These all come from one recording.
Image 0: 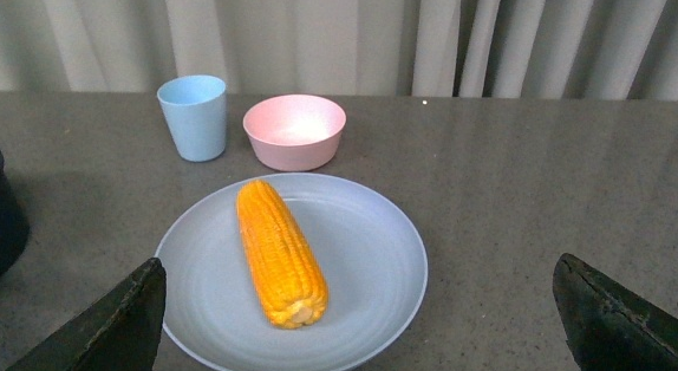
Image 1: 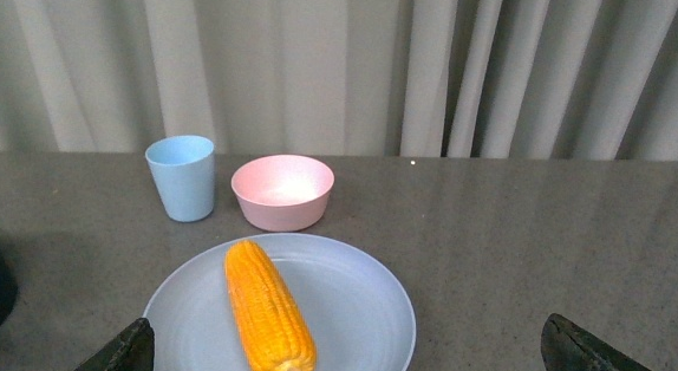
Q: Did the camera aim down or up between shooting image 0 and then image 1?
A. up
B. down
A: A. up
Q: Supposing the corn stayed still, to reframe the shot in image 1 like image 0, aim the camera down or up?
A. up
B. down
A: B. down
